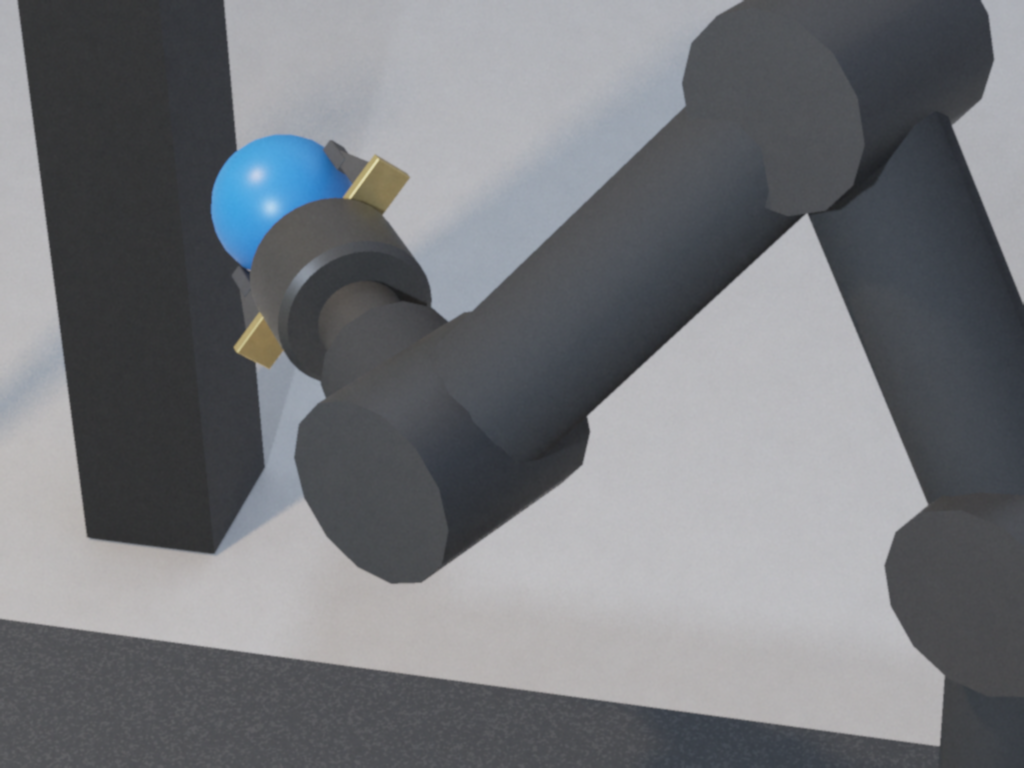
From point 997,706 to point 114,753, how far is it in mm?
446

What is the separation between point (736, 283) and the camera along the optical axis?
10.747 feet

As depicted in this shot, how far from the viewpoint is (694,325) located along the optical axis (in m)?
3.198

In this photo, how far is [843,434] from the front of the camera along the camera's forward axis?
9.835 feet

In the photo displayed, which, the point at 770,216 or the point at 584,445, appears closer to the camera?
the point at 770,216

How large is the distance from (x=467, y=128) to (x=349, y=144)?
155 mm

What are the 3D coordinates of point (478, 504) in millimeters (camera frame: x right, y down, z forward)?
(-14, 50, 1172)

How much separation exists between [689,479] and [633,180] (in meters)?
1.804

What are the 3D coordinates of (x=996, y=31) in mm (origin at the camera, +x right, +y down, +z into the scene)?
(659, -479, 3838)

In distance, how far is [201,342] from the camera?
272.8 cm

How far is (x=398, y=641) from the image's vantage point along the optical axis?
2710 millimetres

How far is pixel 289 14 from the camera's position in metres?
3.946

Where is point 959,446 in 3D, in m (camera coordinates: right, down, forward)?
(0.180, 0.025, 1.137)

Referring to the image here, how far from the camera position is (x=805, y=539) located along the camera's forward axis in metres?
2.836

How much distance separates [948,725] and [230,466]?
5.600 feet

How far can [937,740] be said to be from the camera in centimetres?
256.3

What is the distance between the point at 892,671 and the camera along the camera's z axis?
265.0 centimetres

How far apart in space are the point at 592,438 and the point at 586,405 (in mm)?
1827

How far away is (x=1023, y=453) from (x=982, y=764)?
0.495 feet
